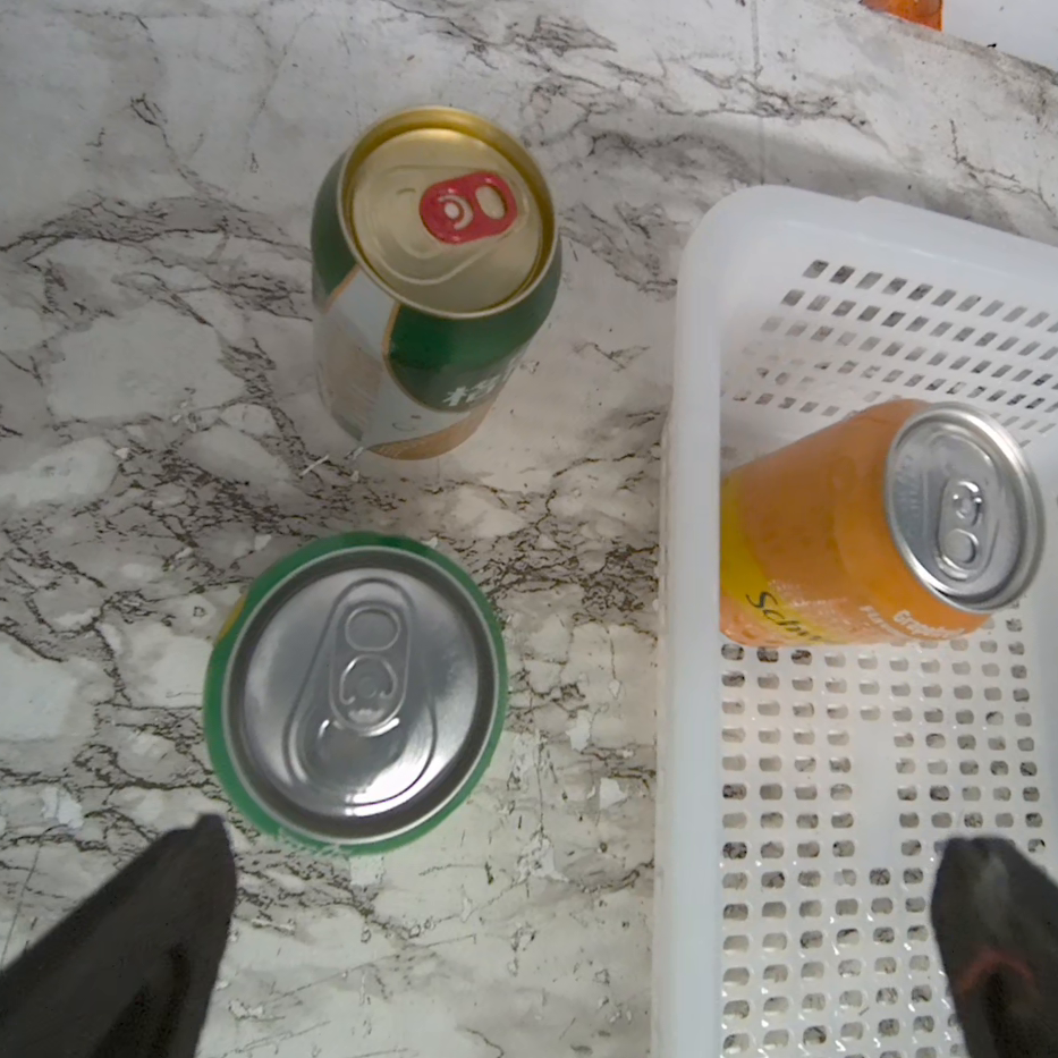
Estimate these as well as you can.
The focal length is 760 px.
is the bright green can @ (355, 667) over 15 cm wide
No.
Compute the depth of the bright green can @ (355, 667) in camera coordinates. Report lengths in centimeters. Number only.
15.5
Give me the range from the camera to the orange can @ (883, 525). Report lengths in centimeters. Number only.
19.4
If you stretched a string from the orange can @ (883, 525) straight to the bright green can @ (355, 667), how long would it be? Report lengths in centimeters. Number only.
13.1
